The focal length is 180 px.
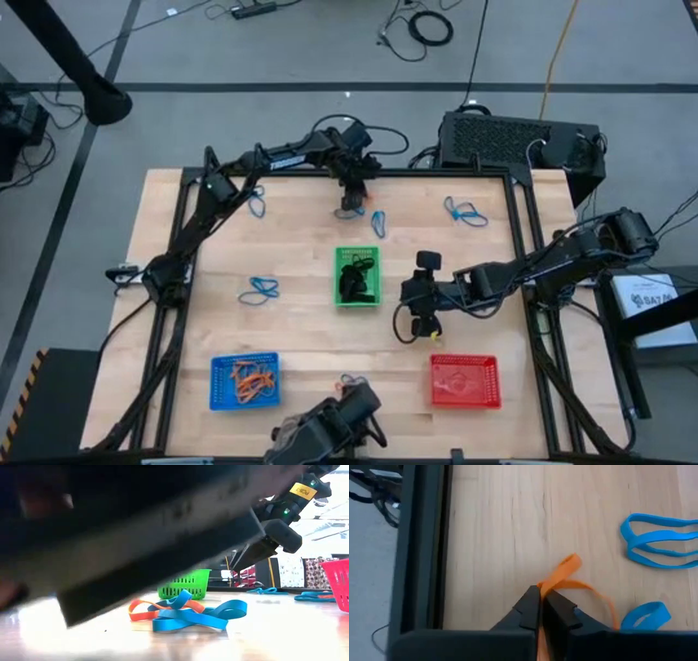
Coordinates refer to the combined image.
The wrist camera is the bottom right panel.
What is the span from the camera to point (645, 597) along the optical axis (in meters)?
0.110

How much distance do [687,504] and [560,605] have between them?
11.9 cm

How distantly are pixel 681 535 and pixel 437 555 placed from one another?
0.141 metres

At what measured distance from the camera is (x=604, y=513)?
0.116 metres

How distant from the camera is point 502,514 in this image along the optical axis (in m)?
0.113

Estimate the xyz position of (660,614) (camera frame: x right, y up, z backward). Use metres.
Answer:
(0.081, -0.030, -0.104)

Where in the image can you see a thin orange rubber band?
(567, 574)

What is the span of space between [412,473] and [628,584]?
143 millimetres

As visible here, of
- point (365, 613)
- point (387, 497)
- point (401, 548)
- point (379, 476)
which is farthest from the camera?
point (365, 613)

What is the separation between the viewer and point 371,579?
2.861 ft

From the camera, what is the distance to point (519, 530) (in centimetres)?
11.2

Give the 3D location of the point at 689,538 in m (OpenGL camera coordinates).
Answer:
(0.096, 0.015, -0.102)

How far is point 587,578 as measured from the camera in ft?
0.362

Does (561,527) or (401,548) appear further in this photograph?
(561,527)

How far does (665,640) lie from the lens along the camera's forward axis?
0.113 feet

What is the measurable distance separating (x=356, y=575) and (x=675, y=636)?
3.977 ft

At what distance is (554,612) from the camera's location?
0.256 ft

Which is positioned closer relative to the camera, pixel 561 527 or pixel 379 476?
pixel 561 527
